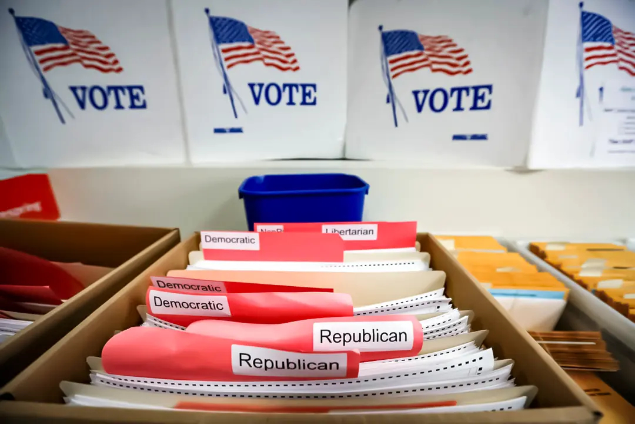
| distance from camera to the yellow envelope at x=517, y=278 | 600 millimetres. |
